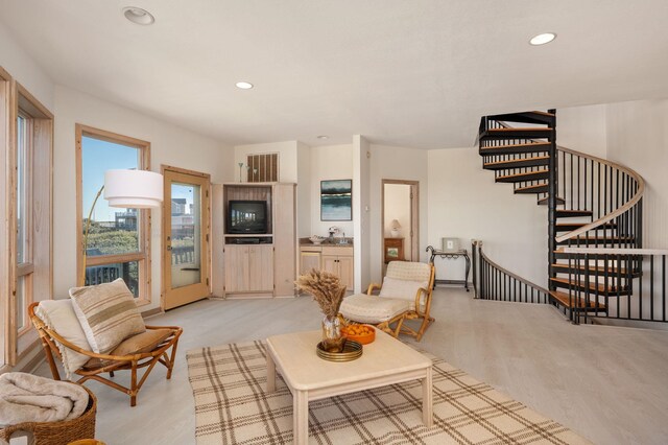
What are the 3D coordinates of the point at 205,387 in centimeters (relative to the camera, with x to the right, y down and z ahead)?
(-100, 128, 279)

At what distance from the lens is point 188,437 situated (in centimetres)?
215

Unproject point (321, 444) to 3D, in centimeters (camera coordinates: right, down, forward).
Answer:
(-7, 129, 209)

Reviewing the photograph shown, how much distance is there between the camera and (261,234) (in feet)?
20.2

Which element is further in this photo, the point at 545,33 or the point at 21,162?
the point at 21,162

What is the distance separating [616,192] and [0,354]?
7729 mm

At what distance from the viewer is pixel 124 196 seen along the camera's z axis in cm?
276

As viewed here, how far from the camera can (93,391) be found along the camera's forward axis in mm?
2748

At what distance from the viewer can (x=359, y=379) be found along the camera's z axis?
2.02 m

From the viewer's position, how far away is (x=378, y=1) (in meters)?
2.37

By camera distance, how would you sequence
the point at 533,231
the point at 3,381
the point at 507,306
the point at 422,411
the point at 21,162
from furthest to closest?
the point at 533,231
the point at 507,306
the point at 21,162
the point at 422,411
the point at 3,381

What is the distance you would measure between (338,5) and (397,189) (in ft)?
23.9

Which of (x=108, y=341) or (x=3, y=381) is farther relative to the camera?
(x=108, y=341)

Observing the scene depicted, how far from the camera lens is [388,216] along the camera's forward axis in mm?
9492

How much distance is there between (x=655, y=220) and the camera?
196 inches

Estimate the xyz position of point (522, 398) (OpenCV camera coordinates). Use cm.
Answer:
(135, 126, 258)

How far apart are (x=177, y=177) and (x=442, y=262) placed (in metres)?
5.08

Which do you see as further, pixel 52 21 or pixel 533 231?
pixel 533 231

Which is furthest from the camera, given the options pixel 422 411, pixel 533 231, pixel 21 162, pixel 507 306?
pixel 533 231

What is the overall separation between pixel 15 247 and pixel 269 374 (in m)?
2.27

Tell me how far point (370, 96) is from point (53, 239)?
3739mm

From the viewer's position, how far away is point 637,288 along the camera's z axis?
5434 millimetres

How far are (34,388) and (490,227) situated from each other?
276 inches
